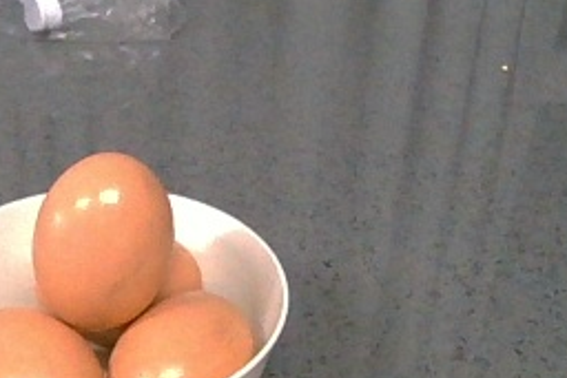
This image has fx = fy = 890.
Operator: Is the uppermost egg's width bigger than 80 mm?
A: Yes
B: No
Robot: B
